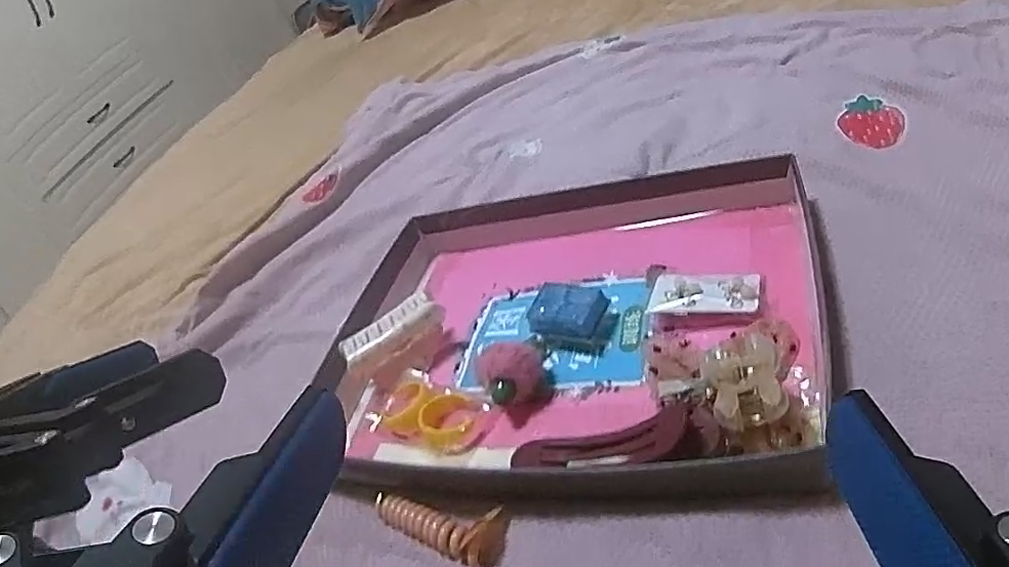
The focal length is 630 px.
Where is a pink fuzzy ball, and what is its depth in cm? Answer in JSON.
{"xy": [508, 368], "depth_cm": 34.1}
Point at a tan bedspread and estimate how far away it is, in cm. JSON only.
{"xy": [126, 280], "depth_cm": 76.3}
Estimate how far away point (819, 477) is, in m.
0.249
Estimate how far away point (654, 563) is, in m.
0.253
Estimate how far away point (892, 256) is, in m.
0.348
